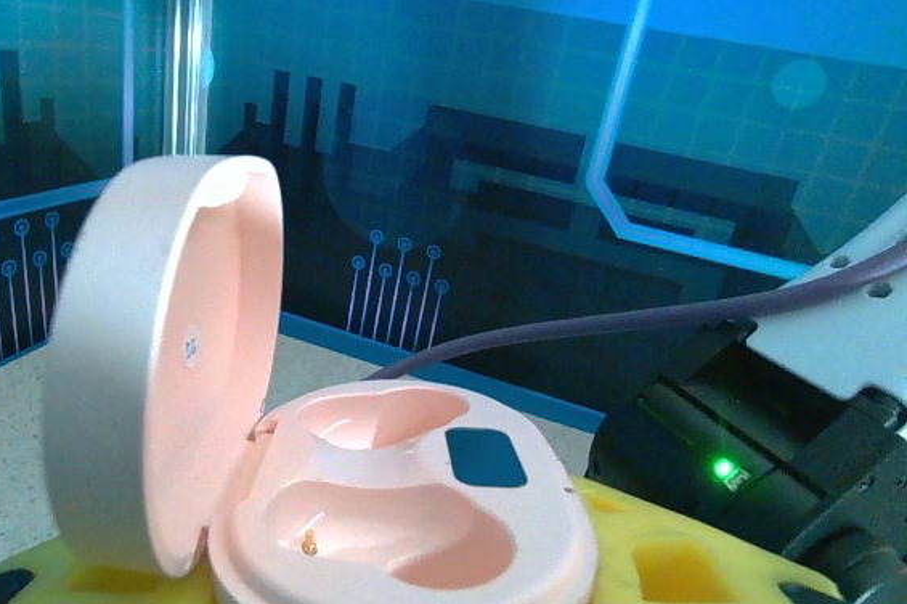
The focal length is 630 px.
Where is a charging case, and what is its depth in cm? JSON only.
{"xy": [398, 522], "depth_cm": 7.4}
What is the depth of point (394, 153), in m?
0.719
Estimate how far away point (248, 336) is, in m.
0.111
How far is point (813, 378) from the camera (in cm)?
18.0
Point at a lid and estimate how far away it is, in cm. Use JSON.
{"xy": [166, 225], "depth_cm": 6.1}
